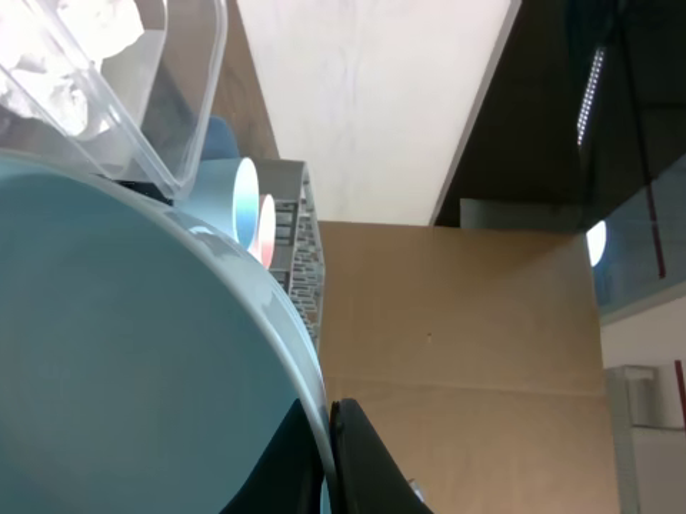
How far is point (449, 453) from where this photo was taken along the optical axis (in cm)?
109.2

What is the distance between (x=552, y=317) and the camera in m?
1.21

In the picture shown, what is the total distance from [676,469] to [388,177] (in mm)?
2672

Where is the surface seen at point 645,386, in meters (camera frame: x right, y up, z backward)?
(1.735, -0.746, -2.734)

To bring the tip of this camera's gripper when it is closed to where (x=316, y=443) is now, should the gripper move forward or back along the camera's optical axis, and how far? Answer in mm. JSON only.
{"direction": "back", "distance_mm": 22}

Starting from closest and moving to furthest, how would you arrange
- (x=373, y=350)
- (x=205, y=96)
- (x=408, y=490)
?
(x=408, y=490) < (x=205, y=96) < (x=373, y=350)

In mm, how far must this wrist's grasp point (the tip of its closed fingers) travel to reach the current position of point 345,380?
1080

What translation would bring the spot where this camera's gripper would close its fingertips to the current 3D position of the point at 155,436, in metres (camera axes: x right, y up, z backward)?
(-0.053, -0.021, -0.045)

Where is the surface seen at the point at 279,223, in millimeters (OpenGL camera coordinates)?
(-84, 43, -601)

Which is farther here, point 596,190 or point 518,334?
point 596,190

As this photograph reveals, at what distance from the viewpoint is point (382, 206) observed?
3.756ft

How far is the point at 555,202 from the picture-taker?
4.676ft

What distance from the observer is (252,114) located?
2.333 ft

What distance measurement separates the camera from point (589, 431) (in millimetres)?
1114

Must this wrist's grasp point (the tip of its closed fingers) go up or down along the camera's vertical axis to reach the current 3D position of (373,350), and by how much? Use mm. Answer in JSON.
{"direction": "down", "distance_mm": 200}

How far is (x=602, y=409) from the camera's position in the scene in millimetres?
1133

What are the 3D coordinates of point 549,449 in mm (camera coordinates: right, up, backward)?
(480, -449, -1100)

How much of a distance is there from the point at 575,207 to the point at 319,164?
34.52 inches

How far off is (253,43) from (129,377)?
628 millimetres

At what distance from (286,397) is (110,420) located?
61mm

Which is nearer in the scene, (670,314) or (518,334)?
(518,334)

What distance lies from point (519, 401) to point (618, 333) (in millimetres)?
2121

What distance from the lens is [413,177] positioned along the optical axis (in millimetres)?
1007

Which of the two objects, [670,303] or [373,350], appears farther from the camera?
[670,303]

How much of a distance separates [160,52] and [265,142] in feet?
1.85

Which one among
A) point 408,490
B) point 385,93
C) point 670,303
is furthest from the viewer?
point 670,303

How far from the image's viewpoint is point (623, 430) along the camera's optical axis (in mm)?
2924
